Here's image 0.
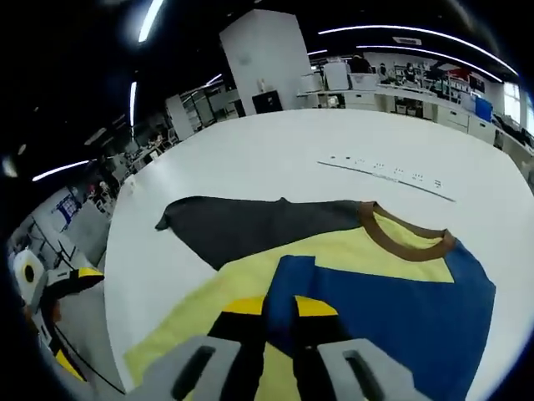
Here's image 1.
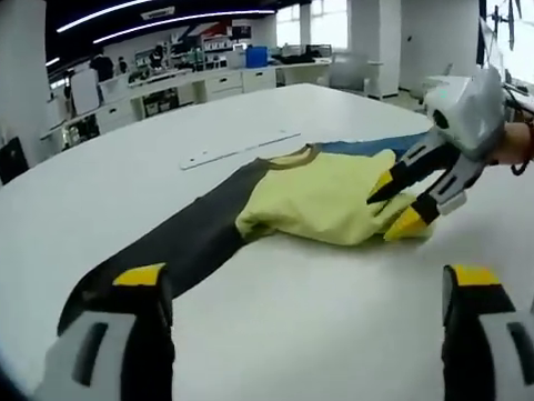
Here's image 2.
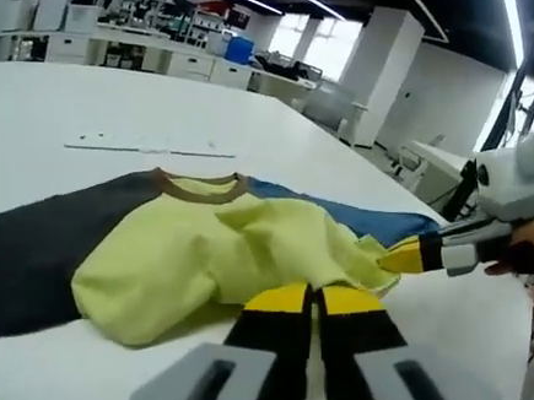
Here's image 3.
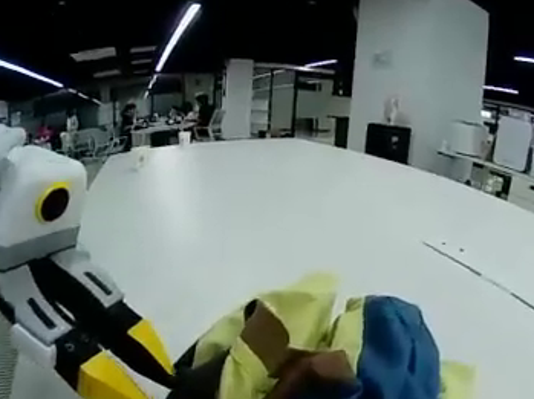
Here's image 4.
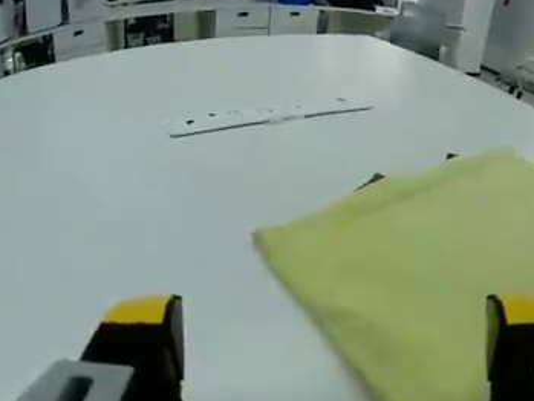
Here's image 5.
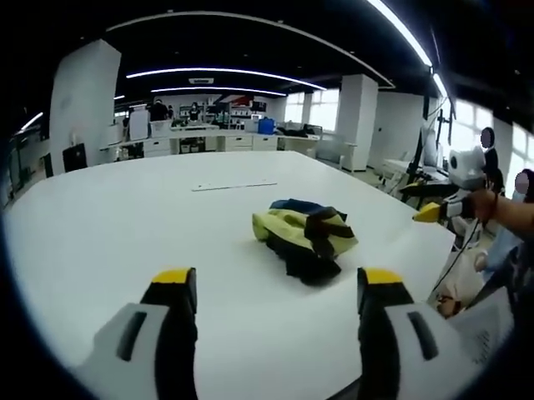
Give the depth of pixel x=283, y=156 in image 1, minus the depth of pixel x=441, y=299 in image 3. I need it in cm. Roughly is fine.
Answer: 13 cm
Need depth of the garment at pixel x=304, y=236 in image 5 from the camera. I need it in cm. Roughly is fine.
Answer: 26 cm
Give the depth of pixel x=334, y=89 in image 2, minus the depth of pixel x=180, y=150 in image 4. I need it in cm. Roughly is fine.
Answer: 240 cm
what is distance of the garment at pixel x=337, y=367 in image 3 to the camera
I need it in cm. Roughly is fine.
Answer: 14 cm
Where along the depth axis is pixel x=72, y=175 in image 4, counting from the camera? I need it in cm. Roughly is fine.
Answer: 30 cm
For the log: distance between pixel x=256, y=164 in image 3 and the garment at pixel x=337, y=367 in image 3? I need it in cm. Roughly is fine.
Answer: 98 cm
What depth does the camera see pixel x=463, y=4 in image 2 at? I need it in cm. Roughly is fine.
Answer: 194 cm
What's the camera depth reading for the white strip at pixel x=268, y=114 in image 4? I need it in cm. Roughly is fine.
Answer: 42 cm
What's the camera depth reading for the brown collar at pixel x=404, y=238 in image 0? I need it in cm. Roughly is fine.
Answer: 17 cm
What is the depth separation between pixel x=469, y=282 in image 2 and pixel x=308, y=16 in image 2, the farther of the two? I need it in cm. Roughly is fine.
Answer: 496 cm
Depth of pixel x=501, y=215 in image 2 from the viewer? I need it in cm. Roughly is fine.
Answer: 15 cm
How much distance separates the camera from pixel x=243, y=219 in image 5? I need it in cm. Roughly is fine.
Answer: 40 cm
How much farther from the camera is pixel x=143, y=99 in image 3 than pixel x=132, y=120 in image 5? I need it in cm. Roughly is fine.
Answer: 480 cm
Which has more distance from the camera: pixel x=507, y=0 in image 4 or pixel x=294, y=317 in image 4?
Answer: pixel x=507, y=0 in image 4
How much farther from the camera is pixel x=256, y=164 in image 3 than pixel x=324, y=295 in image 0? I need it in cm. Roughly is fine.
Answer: 95 cm
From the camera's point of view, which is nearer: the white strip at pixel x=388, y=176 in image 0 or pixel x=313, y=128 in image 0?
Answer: the white strip at pixel x=388, y=176 in image 0
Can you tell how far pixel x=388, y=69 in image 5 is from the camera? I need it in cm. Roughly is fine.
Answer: 265 cm
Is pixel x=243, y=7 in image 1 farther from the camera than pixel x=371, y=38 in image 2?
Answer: yes
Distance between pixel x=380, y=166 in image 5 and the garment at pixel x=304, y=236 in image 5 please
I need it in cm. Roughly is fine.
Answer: 531 cm
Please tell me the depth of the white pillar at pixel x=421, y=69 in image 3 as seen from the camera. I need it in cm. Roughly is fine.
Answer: 254 cm
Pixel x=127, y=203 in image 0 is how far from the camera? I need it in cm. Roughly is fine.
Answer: 59 cm
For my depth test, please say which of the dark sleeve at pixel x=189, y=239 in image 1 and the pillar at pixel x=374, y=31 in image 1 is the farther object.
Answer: the pillar
